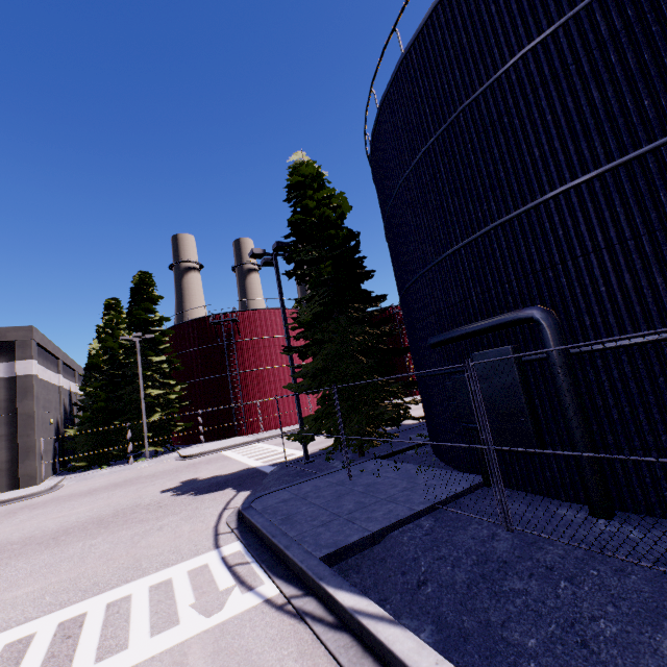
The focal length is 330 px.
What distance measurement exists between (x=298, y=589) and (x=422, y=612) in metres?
2.00

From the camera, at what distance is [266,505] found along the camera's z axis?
9453 millimetres

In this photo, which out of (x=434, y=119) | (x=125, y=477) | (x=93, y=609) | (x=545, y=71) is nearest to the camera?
(x=93, y=609)

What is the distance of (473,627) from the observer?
4410 mm

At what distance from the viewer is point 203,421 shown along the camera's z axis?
32.3 m

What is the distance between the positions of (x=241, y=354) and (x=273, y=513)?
25.6 metres

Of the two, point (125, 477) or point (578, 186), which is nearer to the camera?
point (578, 186)

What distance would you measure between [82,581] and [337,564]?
19.4ft

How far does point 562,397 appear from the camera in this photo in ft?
20.6

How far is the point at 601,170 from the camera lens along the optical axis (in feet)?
19.7

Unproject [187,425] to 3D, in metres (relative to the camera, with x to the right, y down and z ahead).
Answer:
(-12.81, 8.07, 29.17)

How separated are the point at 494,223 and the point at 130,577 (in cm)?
1116

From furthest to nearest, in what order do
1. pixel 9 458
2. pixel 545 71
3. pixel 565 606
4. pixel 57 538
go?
1. pixel 9 458
2. pixel 57 538
3. pixel 545 71
4. pixel 565 606

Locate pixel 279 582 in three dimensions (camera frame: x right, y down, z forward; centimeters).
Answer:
(-94, 434, 583)

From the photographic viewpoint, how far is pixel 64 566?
8.41 meters

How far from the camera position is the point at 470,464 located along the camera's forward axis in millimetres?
9227

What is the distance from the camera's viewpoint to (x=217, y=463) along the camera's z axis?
64.7ft

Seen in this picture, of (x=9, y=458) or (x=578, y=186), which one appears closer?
(x=578, y=186)

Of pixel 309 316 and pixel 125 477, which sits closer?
pixel 309 316

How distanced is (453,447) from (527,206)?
680 cm

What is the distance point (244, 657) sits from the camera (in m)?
4.35

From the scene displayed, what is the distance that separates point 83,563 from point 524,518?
34.1 ft

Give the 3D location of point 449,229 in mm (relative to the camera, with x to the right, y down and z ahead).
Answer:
(3087, -2755, 8859)
